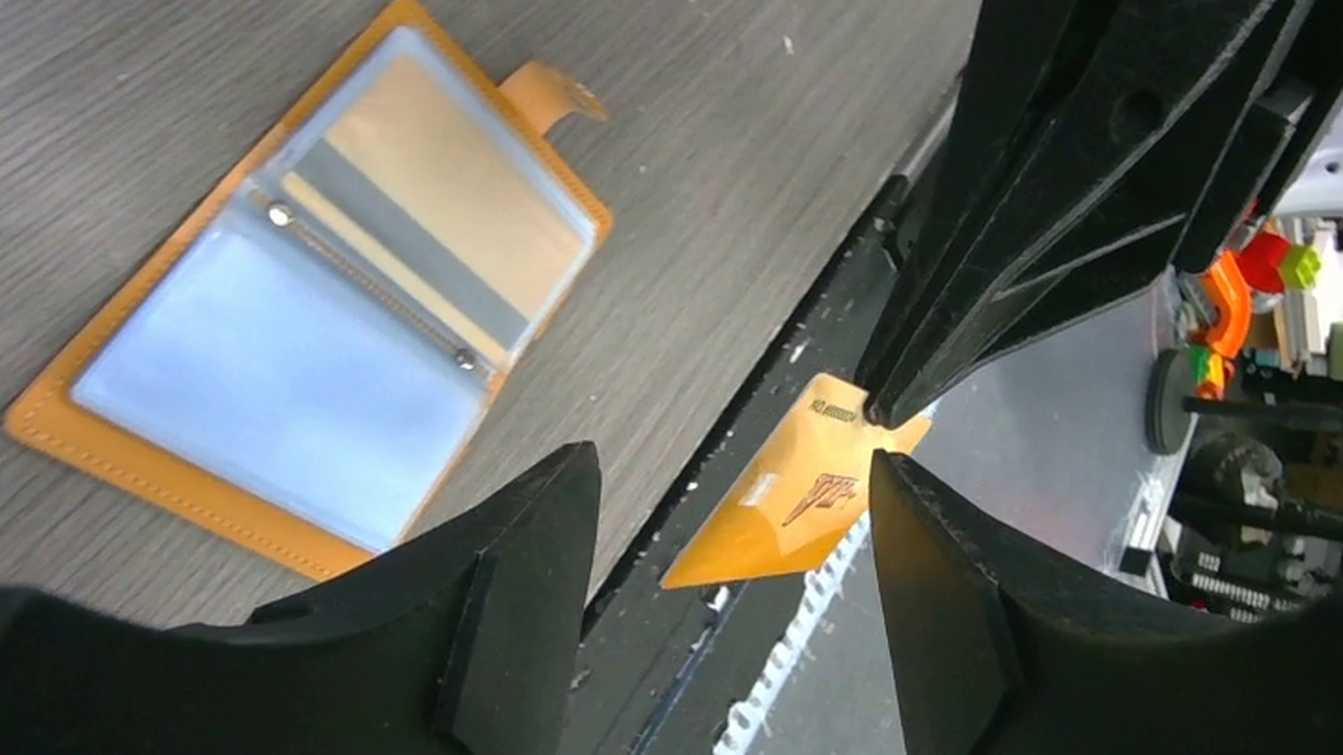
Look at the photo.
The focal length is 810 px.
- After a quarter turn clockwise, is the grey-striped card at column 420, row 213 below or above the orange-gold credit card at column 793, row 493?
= above
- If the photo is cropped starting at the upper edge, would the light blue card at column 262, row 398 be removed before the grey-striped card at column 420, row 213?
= no
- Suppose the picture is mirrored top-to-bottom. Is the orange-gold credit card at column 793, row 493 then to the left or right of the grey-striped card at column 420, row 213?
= right
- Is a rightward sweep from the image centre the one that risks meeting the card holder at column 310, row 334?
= no
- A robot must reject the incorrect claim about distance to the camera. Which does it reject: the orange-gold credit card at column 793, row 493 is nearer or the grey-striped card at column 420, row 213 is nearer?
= the grey-striped card is nearer
